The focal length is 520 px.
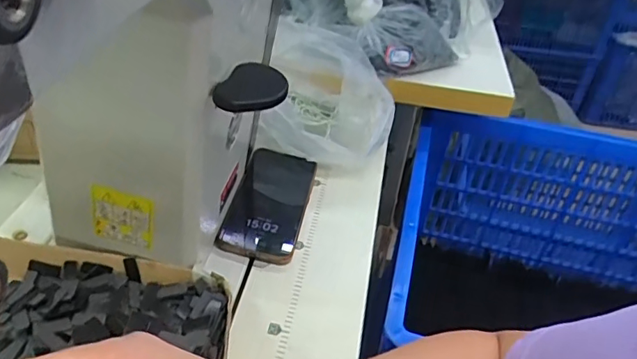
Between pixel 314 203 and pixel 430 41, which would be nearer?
pixel 314 203

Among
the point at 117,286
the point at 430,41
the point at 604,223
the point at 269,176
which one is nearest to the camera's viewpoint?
the point at 117,286

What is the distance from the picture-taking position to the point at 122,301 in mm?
423

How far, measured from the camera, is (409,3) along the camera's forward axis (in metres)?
0.755

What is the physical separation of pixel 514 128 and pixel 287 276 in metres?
0.491

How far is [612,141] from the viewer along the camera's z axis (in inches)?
31.62

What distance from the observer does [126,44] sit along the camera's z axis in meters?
0.323

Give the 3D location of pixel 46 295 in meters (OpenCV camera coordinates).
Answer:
(-0.215, 0.091, 0.412)

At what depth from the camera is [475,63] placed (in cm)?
79.8

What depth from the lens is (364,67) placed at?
63.5 cm

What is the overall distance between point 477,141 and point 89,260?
0.629 metres

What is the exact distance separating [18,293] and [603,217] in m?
0.861

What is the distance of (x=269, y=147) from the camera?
616mm

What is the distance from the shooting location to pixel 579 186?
0.845 meters

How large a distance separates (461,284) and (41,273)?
725 millimetres

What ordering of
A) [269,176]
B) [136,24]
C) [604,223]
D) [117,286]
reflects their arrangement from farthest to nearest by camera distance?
1. [604,223]
2. [269,176]
3. [117,286]
4. [136,24]

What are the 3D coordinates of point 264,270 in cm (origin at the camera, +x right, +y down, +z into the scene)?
(-5.1, 8.7, 49.6)

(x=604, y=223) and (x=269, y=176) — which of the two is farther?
(x=604, y=223)

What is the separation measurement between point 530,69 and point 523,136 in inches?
47.15

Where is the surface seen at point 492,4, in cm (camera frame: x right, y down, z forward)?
(27.1, -27.2, 79.8)

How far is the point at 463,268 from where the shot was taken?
0.957m

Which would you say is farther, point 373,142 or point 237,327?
point 373,142

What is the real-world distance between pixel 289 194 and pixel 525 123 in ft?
1.350
